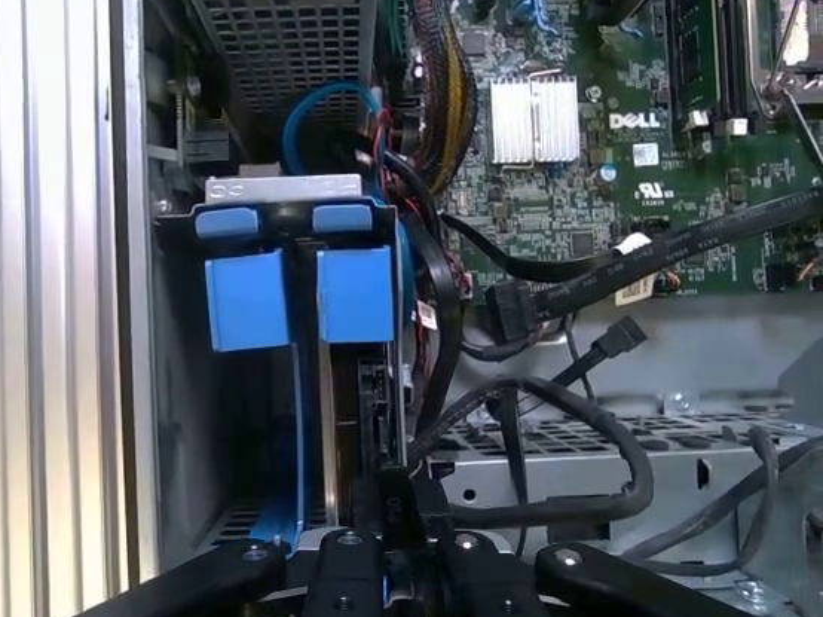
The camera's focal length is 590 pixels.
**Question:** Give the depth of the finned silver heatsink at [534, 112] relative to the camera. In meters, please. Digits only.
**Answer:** 0.295

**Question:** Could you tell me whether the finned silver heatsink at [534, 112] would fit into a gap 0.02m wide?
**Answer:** no

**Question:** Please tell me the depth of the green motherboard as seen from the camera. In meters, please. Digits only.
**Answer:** 0.301

